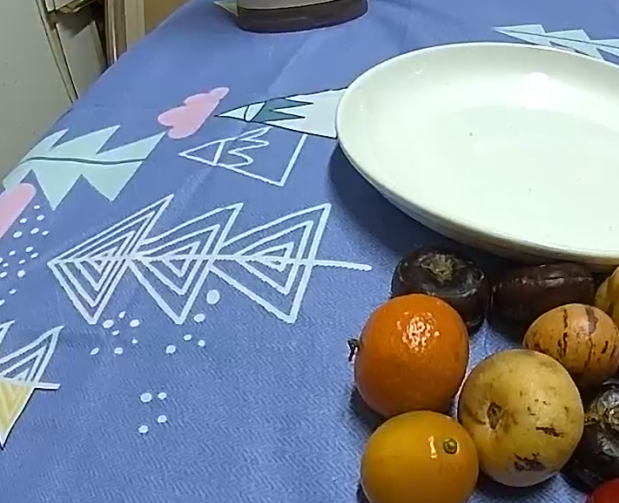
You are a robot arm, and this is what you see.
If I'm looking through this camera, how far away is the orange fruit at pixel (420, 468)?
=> roughly 145 mm
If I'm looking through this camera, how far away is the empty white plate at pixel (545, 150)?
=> roughly 315 mm
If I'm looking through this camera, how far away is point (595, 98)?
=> roughly 358 mm
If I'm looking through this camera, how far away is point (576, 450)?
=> roughly 157 mm
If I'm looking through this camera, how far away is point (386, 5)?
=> roughly 611 mm
